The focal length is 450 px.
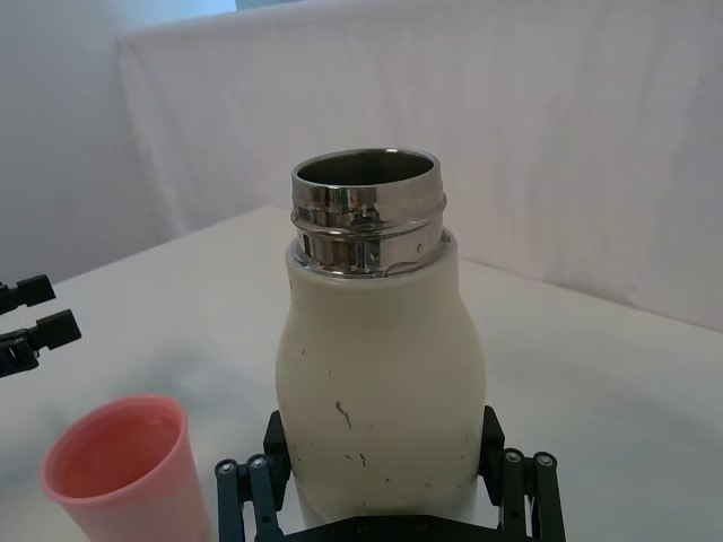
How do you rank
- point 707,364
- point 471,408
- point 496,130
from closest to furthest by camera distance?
point 471,408
point 707,364
point 496,130

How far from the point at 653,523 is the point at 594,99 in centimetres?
32.4

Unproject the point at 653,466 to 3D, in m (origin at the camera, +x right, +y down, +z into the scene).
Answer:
(0.186, 0.122, 0.284)

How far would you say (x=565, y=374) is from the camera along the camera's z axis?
367 millimetres

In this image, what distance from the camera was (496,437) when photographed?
0.152m

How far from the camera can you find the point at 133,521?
21.0cm

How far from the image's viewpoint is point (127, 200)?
3.084 ft

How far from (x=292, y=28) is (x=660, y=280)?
20.15 inches

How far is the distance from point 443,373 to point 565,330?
343 mm

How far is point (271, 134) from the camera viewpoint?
2.214 feet

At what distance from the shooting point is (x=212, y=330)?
18.07 inches

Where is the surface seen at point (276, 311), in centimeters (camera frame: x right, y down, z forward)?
(-9.6, 3.6, 48.2)

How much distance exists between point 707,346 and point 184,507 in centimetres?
42.7

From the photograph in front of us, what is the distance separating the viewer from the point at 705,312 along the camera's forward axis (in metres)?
0.398

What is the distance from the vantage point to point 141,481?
20.3 cm

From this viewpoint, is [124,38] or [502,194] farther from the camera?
[124,38]

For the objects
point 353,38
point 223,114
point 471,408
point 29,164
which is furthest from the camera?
point 29,164

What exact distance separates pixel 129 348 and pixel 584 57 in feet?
1.632

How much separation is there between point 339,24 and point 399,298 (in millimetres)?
506

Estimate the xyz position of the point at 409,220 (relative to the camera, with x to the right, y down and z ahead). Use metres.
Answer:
(0.011, -0.014, 0.108)

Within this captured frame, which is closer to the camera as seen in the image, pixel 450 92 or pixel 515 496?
pixel 515 496

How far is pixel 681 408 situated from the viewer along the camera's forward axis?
326 millimetres

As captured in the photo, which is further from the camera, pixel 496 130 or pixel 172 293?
pixel 172 293
